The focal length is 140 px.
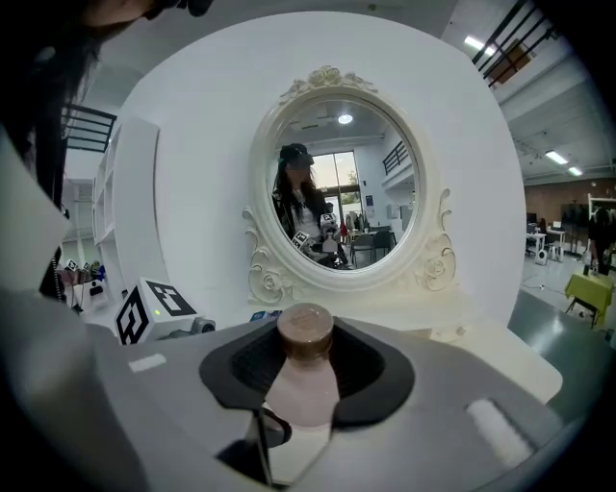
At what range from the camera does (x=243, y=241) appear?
0.467 meters

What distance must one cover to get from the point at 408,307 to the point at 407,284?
6.4 centimetres

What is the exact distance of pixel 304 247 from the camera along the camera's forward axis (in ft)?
1.409

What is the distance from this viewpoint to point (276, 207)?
421 mm

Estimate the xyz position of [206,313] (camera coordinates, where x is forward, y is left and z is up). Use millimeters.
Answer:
(597, 507, -343)

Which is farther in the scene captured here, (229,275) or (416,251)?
(229,275)

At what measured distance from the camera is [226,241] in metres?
0.487

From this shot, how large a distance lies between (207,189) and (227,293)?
0.418 metres

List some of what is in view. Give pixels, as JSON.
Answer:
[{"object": "small pale pink bottle", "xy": [300, 394]}]

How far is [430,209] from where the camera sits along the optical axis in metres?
0.316

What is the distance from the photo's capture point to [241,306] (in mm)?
525

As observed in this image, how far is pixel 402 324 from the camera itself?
0.289 metres

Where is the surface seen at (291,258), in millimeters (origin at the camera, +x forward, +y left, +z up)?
(405, 49, -37)

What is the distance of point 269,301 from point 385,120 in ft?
2.224

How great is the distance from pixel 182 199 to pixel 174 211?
0.091m

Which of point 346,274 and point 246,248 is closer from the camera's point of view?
point 346,274

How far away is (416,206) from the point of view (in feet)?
1.176

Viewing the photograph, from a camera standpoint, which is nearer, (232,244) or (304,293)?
(304,293)
